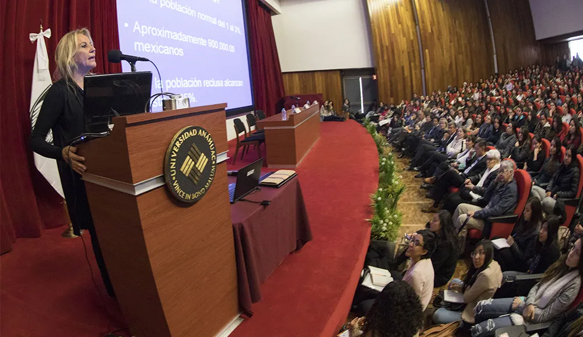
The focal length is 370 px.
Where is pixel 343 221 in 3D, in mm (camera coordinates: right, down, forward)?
(467, 470, 3287)

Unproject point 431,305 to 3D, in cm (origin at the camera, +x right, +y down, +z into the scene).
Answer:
(99, 96, 258)

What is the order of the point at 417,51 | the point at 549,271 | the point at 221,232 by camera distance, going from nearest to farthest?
the point at 221,232 < the point at 549,271 < the point at 417,51

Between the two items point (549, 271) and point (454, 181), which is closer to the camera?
point (549, 271)

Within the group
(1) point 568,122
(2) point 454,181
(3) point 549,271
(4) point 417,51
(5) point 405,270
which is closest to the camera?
(3) point 549,271

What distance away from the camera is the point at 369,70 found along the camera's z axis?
12.8 metres

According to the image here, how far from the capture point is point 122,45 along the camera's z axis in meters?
4.64

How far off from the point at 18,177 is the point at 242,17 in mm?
6701

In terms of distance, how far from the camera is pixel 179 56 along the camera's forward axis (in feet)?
18.8

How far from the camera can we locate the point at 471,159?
4871 millimetres

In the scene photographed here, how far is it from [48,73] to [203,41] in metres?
3.65

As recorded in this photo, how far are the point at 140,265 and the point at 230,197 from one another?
0.80 m

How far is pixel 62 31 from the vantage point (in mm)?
3617

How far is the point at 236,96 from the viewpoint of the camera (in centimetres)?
827

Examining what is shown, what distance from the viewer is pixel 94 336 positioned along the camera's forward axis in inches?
67.9

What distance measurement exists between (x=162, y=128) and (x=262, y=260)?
1.02 m

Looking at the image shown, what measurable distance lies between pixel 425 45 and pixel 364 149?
24.4 feet

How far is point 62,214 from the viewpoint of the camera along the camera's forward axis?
10.9 feet

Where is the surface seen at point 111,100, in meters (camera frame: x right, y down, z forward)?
(-0.76, -0.28, 1.55)

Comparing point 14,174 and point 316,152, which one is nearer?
point 14,174

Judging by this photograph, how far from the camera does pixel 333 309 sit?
1969 mm

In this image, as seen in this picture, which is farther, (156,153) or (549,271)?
(549,271)

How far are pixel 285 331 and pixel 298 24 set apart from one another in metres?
12.3
